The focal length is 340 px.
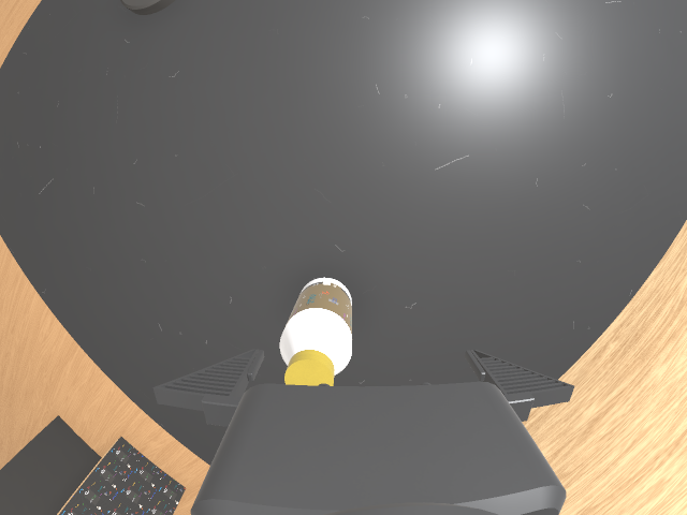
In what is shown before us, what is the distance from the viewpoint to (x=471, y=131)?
295mm

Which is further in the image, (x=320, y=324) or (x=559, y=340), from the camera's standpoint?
(x=559, y=340)

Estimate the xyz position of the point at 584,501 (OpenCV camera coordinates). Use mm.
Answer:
(374, 379, 337)

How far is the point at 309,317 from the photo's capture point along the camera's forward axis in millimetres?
231

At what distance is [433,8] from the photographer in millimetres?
268

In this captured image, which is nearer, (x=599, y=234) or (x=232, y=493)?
(x=232, y=493)

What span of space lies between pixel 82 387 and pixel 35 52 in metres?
1.398

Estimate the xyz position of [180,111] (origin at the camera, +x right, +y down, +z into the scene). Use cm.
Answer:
(-16.4, -14.8, 29.5)

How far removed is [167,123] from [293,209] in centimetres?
16.2

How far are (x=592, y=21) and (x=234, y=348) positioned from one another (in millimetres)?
565

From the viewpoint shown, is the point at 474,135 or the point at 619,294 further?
the point at 619,294

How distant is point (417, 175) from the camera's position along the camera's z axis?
1.002 feet

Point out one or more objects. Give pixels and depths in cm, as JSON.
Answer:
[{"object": "bottle", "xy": [318, 334], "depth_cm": 21.9}]

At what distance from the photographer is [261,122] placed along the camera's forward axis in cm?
29.8

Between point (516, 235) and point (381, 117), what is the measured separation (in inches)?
6.99

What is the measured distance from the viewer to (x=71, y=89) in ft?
0.939

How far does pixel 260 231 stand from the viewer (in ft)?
1.048

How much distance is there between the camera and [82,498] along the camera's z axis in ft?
2.550
